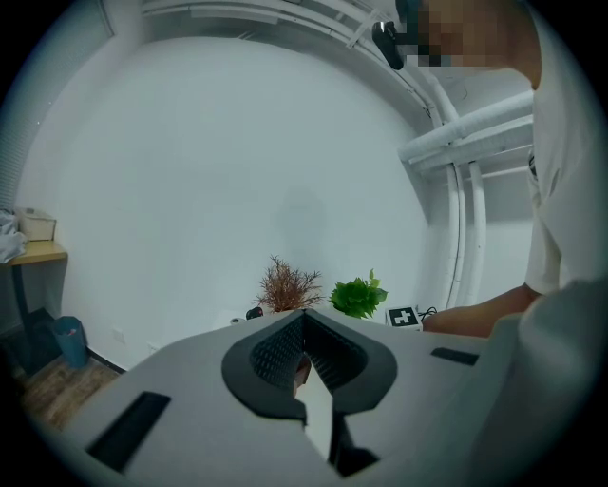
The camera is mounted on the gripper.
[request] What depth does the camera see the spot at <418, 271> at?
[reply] 1058 millimeters
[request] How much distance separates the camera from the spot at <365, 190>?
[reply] 805 millimeters
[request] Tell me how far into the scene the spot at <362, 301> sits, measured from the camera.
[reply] 516 millimeters
